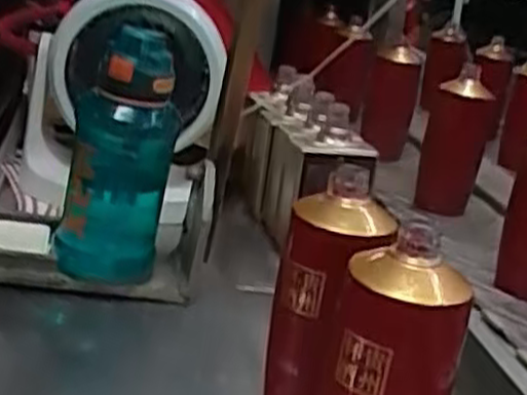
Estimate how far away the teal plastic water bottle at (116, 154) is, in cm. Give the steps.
Endpoints: (143, 27), (100, 282)
Real size: about 23.2 cm
Size in pixels = sqrt((143 - 100)^2 + (282 - 27)^2) = 259 px
Focal length: about 810 px
Depth = focal length * real size / size in pixels = 810 * 23.2 / 259 = 72.6 cm
